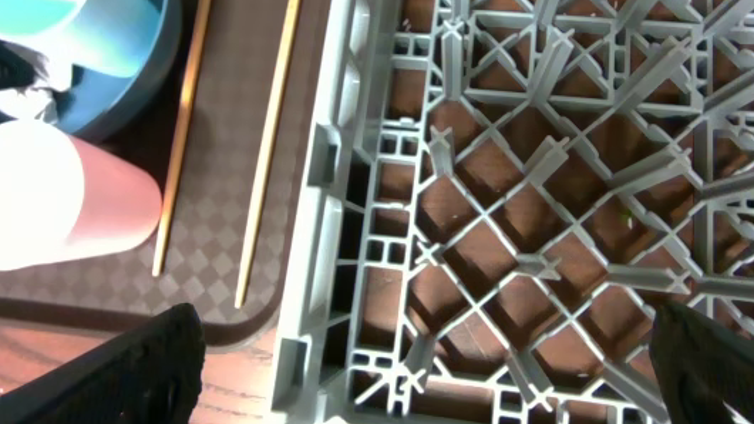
<question>In which lateral direction, left or right, does the light-blue cup @ (56, 2) sit relative to the gripper?</question>
<answer>left</answer>
<question>fingertips—the pink cup @ (61, 201) distance, in inches?</question>
<answer>8.7 inches</answer>
<question>What distance along the pointing axis separates the jaws from the light-blue cup @ (56, 2), in inches?</question>
<answer>8.9 inches</answer>
<question>For pointing straight at the light-blue cup @ (56, 2), is the needed shift up or down in the camera frame?</question>
<answer>up</answer>
